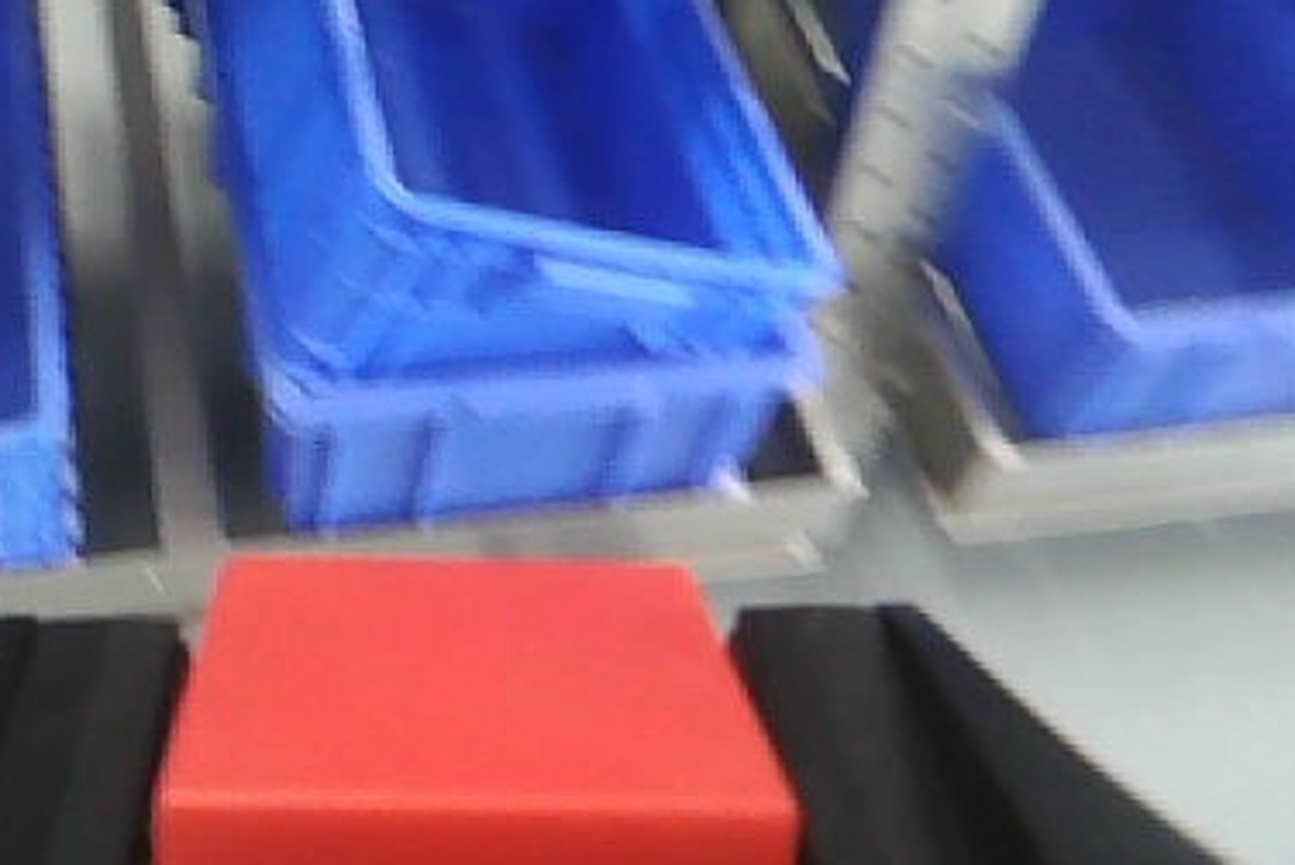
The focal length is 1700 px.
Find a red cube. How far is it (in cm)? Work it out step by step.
Pixel: (477, 852)
Edge pixels: (156, 852), (793, 852)
Span in pixels = 793 - 156 = 637 px
Actual span ~ 3.3 cm
Depth = focal length * actual span / span in pixels = 1700 * 3.3 / 637 = 8.8 cm
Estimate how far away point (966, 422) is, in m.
1.241
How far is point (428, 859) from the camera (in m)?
0.088
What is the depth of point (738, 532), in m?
1.195
